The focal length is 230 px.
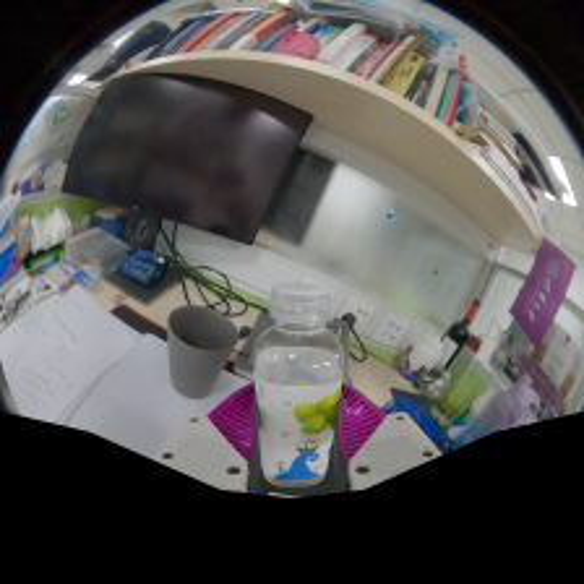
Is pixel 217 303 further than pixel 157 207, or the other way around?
pixel 217 303

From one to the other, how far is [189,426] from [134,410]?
0.644 ft

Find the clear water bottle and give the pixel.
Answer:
[298,392]

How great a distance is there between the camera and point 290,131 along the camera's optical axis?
37.7 centimetres

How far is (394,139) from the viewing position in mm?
315

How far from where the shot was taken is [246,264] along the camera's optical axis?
541mm

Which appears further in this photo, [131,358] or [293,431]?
[131,358]

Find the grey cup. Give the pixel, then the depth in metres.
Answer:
[202,350], 0.206 metres

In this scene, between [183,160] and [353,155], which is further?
[353,155]

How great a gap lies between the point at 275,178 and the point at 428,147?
304mm

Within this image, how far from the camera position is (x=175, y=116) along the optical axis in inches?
11.70

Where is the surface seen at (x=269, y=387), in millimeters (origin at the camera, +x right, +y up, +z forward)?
(-12, -48, 107)

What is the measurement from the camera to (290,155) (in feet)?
1.32

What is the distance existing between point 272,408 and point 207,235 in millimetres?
498

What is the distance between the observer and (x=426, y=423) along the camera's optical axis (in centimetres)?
36.1

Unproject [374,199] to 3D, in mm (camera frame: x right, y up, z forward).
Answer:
(186, 210, 473)

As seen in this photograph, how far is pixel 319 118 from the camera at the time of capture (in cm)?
37.0

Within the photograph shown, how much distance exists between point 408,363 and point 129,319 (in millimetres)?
618

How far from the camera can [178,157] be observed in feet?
1.14
